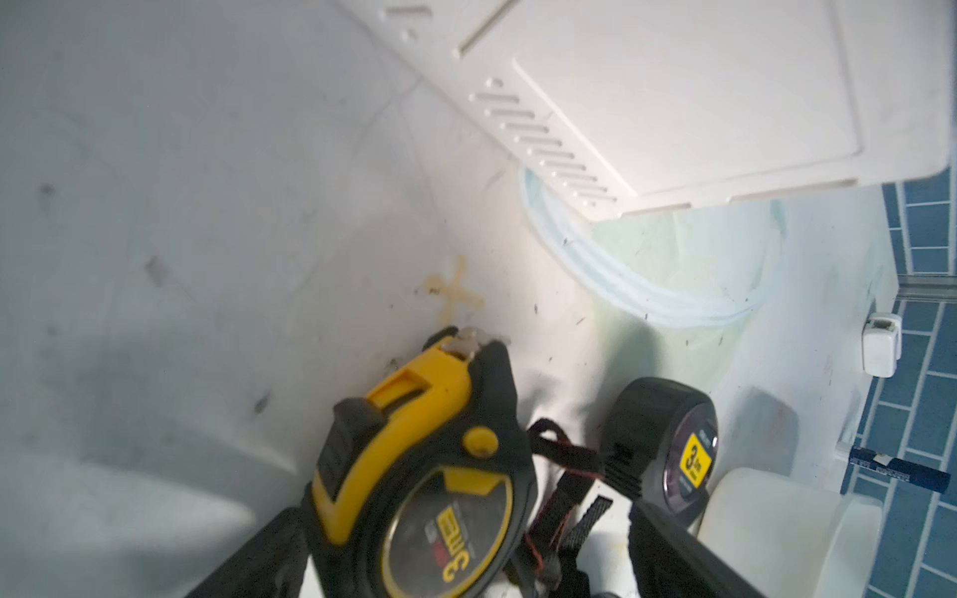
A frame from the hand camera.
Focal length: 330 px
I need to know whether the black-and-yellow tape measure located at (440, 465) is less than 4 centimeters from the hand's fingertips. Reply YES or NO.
YES
